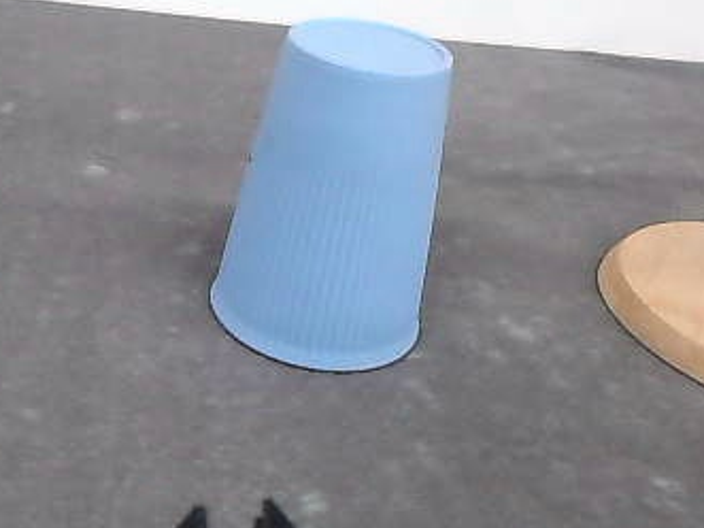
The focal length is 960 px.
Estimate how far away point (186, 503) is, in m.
0.292
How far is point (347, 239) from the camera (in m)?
0.336
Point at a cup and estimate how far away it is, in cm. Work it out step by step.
Position in the image: (317, 286)
Opposite edges: (307, 368), (353, 20)
Size in pixels = √((353 − 307)² + (368 − 20)²) = 351 px
Actual size ≈ 12.7 cm
Distance = focal length × actual size / size in pixels = 960 × 12.7 / 351 = 34.7 cm
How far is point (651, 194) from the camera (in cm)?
54.3
